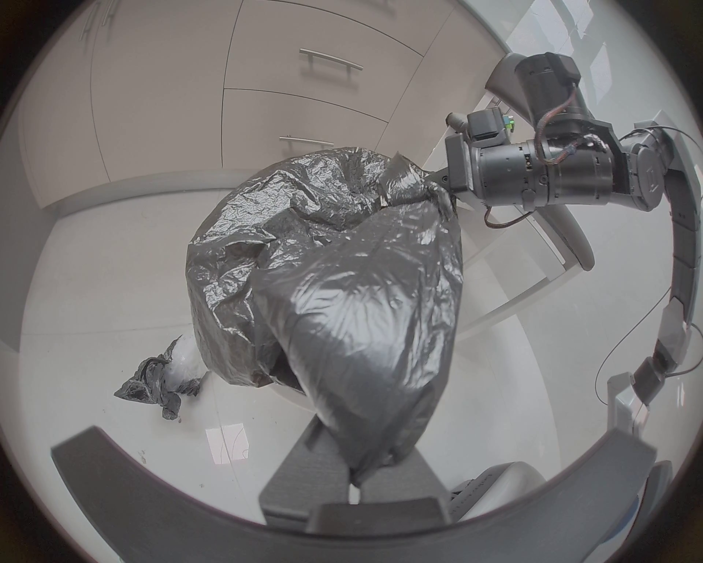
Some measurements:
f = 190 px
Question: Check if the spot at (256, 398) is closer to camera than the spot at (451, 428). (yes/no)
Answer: Yes.

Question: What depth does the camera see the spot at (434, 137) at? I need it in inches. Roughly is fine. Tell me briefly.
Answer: It's 21 inches away.

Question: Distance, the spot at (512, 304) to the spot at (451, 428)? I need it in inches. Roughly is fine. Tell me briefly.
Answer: Close to 15 inches.

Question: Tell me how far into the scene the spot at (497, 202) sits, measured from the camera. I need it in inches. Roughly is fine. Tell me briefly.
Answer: Roughly 5 inches.

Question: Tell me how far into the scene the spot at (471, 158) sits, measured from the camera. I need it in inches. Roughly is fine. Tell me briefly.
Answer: 5 inches.

